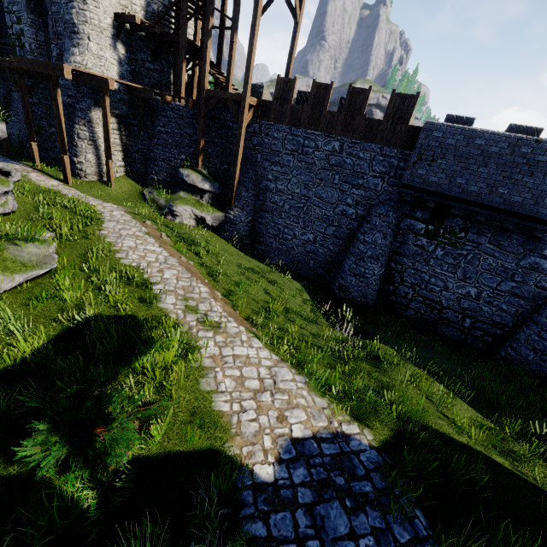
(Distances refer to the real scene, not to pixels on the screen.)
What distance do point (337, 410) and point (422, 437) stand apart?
169 centimetres

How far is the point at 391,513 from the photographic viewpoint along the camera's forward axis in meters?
4.24

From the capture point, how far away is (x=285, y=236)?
56.0 feet

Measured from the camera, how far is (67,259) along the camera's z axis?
8.57 metres

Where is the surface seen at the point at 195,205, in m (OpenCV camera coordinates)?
(-4.83, -4.20, 16.89)

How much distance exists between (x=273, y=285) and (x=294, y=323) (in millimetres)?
3836

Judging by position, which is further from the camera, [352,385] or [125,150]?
[125,150]

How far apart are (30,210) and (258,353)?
1136cm

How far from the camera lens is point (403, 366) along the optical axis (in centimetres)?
850

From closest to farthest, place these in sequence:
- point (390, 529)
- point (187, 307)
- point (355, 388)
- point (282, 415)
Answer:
point (390, 529)
point (282, 415)
point (355, 388)
point (187, 307)

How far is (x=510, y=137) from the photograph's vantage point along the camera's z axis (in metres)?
10.3

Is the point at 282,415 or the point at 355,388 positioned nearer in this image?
the point at 282,415

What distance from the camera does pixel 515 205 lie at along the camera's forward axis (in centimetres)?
1076

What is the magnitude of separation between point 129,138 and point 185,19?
784 cm

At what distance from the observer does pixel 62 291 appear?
707 centimetres

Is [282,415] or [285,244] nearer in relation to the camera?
[282,415]

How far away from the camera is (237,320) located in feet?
25.7

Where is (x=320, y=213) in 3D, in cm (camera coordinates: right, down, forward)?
(268, -340, 1544)

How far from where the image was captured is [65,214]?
10992 mm

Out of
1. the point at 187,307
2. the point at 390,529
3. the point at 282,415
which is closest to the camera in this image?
the point at 390,529

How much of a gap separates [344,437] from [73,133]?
2151 cm

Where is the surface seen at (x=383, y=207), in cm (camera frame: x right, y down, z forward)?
(537, -324, 1337)

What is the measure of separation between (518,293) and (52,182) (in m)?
24.7
